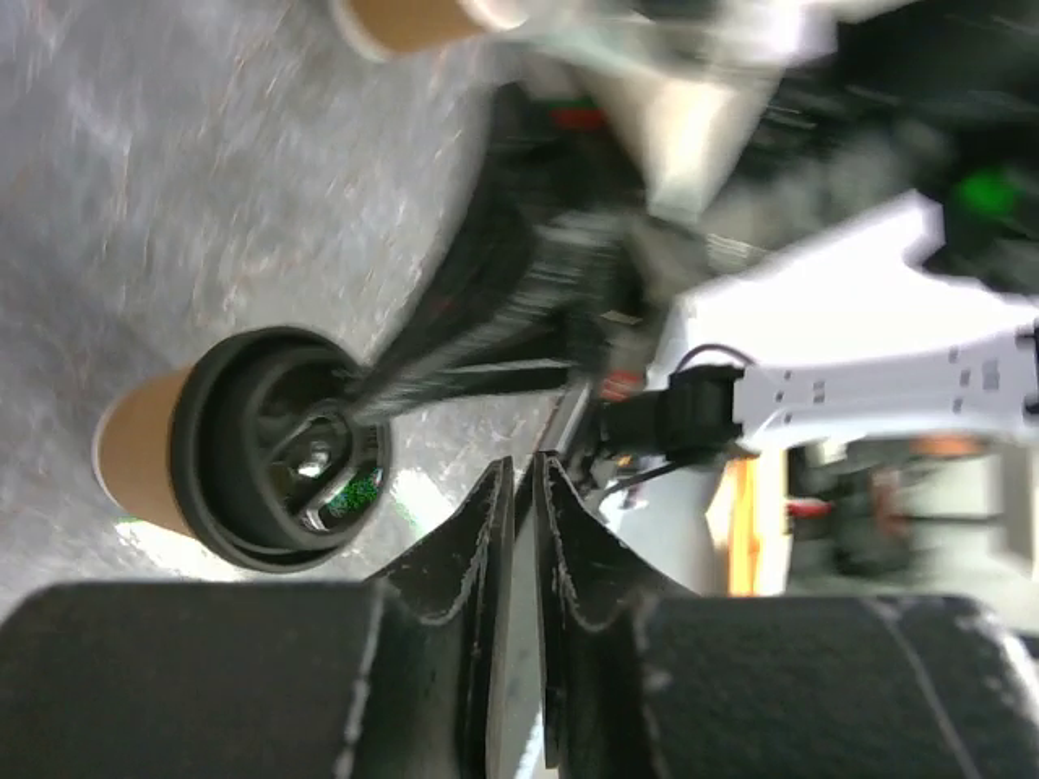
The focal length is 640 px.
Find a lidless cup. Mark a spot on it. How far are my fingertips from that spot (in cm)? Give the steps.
Where the fingertips would meet: at (521, 471), depth ≈ 14.9 cm
Lidless cup: at (236, 453), depth ≈ 20.0 cm
Ahead = object depth - fingertip depth = 20.0 - 14.9 = 5.1 cm
Right of the fingertips ≈ -9.1 cm
Down from the fingertips ≈ 0.1 cm
Straight-line distance = √(ahead² + right² + down²) = √(5.1² + (-9.1)² + 0.1²) = 10.4 cm
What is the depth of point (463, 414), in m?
0.452
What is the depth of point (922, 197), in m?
0.188
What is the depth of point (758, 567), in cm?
89.3
